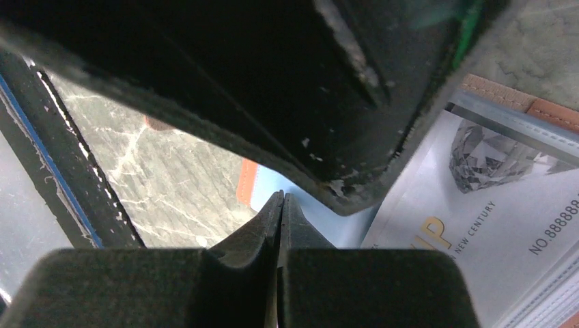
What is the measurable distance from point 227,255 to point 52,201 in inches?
12.63

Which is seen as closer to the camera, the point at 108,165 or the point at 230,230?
the point at 230,230

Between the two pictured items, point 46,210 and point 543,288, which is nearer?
point 543,288

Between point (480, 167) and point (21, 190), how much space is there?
436 mm

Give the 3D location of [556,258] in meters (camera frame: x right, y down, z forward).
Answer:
(0.078, 0.028, 0.087)

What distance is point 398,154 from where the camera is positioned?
60mm

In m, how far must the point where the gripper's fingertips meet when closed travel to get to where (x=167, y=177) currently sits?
0.10

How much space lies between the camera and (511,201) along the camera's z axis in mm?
92

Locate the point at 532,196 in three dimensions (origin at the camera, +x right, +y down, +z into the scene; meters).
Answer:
(0.071, 0.010, 0.088)

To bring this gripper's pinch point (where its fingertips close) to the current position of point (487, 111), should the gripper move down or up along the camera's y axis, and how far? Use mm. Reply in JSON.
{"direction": "up", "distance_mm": 35}

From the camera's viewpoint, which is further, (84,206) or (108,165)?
(84,206)

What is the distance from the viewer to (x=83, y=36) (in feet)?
0.10

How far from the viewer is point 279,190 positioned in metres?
0.15

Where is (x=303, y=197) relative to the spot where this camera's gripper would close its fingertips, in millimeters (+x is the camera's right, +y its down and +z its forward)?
(10, -1, 5)

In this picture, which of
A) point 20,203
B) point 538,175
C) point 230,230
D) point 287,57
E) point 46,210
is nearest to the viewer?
point 287,57

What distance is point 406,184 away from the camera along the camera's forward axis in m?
0.12

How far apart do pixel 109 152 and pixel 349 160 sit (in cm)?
23.0

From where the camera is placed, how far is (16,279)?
468mm

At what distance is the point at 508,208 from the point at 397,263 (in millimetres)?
83

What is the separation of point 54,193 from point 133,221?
10.9cm

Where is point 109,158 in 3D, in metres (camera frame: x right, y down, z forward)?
(-0.146, -0.003, 0.232)

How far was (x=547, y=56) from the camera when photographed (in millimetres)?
96

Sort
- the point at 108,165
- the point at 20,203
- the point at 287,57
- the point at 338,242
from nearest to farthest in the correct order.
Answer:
the point at 287,57
the point at 338,242
the point at 108,165
the point at 20,203

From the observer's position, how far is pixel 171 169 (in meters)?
0.20

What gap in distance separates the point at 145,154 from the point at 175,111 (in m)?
0.19

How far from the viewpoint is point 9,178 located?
0.33m

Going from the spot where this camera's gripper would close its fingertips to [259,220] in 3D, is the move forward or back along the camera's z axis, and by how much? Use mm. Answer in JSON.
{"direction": "back", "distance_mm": 46}
